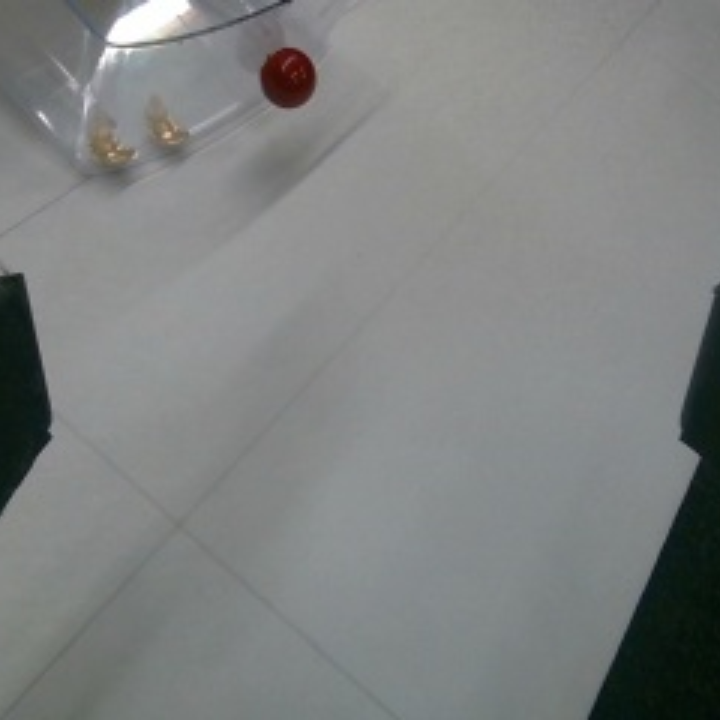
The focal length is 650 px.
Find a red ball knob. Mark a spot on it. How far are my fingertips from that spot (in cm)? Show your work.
Where the fingertips would meet: pixel (349, 331), depth ≈ 10.8 cm
Red ball knob: pixel (286, 73), depth ≈ 19.2 cm
Forward = object depth - fingertip depth = 19.2 - 10.8 = 8.4 cm
Right of the fingertips ≈ -1.5 cm
Down from the fingertips ≈ -8.0 cm
Total distance = √(forward² + right² + down²) = √(8.4² + (-1.5)² + (-8.0)²) = 11.7 cm
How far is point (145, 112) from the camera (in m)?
0.214
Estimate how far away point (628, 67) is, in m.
0.294
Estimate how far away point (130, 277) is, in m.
0.185
